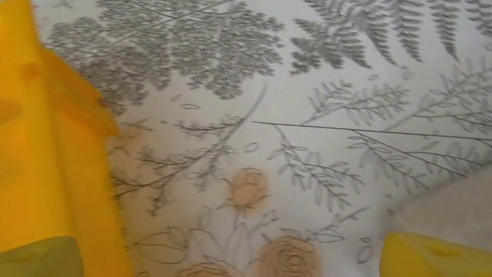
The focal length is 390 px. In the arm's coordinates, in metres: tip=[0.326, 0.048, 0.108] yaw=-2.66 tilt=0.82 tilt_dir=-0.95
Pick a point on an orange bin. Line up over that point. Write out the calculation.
Orange bin: pixel (5, 129)
Where the gripper would land: (259, 253)
Error right in the picture ≈ -0.134 m
Error up in the picture ≈ 0.065 m
Picture right, in the arm's axes = (cos(yaw), sin(yaw)) = (cos(-2.66), sin(-2.66)) = (-0.886, -0.463)
Picture up, in the arm's axes = (-sin(yaw), cos(yaw)) = (0.463, -0.886)
Move = error right × picture right + error up × picture up = -0.134 × (-0.886, -0.463) + 0.065 × (0.463, -0.886) = (0.149, 0.004) m
Goal = tip + move = (0.326, 0.048) + (0.149, 0.004) = (0.475, 0.052) m
Length of the move = √(0.149² + 0.004²) = 0.149 m
Lined up before moving (within 0.02 m)? 0.149 ≥ 0.02, so no
